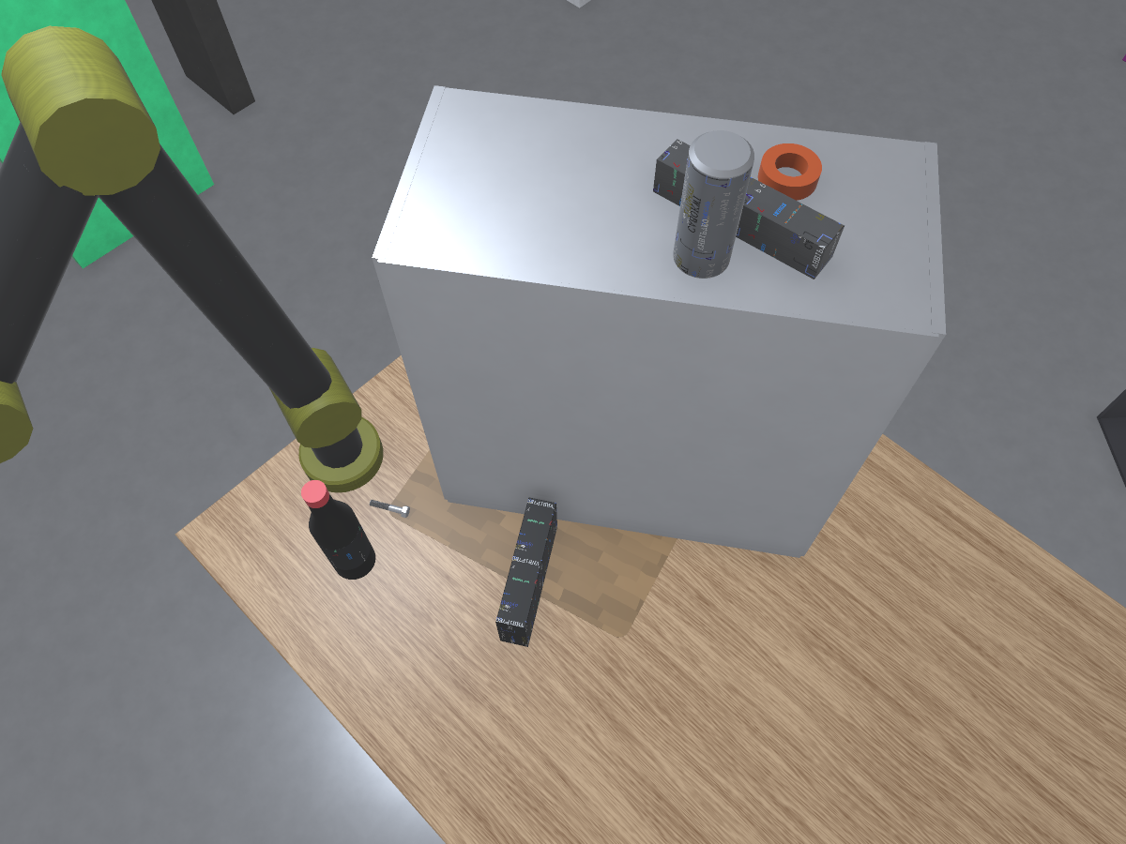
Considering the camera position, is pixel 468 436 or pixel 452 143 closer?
pixel 452 143

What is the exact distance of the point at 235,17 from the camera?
3216mm

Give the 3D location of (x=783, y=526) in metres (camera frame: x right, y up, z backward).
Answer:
(0.295, -0.139, -1.172)

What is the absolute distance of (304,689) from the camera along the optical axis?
202.3 cm

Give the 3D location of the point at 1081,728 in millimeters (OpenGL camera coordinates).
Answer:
(670, -396, -1137)

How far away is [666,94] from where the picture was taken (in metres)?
2.996

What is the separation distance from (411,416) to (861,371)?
2.449 ft

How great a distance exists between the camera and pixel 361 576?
1241 millimetres

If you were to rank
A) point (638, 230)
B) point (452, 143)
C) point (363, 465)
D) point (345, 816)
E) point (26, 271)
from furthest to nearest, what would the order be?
point (345, 816) > point (363, 465) > point (452, 143) > point (638, 230) > point (26, 271)

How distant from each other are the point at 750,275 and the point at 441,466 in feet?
1.795

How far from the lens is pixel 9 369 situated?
2.488ft

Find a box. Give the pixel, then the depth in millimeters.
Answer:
[527, 572], 1154 millimeters

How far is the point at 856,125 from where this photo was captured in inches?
114.78

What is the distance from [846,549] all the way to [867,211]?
57.3cm

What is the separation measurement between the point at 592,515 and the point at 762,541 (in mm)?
240

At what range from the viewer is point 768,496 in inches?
43.49

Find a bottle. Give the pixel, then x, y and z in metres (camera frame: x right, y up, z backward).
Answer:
[338, 532], at (-0.285, -0.140, -1.116)

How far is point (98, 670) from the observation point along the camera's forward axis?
204.9 cm
